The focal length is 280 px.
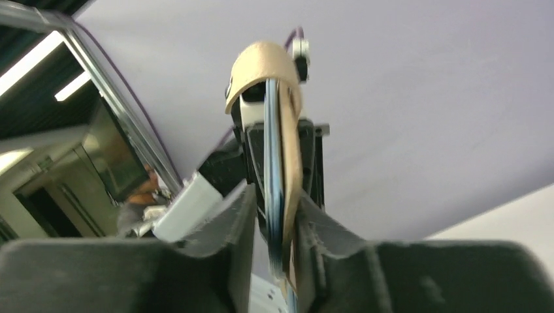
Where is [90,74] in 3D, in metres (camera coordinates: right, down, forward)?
(-0.464, -0.210, 0.701)

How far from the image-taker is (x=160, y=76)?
27.93 inches

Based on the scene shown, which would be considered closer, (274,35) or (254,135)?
(254,135)

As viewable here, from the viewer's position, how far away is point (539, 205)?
1.922 ft

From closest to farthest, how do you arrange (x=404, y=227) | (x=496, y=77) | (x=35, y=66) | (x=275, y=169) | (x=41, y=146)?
(x=275, y=169), (x=496, y=77), (x=404, y=227), (x=35, y=66), (x=41, y=146)

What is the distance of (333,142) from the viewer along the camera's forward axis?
0.696 m

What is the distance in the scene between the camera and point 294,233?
0.123m

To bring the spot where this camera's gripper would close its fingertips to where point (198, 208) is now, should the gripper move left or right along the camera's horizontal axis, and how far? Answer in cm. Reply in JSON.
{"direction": "left", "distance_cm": 10.9}

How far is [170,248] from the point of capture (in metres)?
0.041

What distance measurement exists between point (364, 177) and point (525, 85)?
15.36 inches

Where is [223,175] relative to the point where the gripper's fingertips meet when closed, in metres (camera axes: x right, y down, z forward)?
(-0.066, 0.007, 0.214)

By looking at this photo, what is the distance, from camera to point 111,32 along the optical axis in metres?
0.697

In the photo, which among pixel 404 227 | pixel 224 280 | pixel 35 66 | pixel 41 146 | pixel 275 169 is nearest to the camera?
pixel 224 280

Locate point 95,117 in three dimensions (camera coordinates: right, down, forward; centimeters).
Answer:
(-41.8, -9.4, 64.9)

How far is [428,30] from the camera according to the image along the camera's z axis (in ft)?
1.973

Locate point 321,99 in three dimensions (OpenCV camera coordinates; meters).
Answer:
(0.108, -0.138, 0.672)

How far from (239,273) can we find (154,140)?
2.423ft

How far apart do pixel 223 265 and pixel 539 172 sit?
0.854 meters

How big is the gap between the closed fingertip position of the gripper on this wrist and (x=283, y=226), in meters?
0.031

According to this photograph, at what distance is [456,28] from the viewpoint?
1.943ft

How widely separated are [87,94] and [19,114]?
0.750 m

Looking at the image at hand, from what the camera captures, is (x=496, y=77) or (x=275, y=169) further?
(x=496, y=77)

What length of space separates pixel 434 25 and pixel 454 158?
305 mm

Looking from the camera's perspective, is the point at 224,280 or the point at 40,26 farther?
the point at 40,26

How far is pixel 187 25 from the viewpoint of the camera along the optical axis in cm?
66.3

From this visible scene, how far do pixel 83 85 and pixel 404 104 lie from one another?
160.14 inches

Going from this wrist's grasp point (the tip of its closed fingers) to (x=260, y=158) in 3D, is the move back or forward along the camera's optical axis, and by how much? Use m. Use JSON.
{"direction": "forward", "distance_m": 0.083}
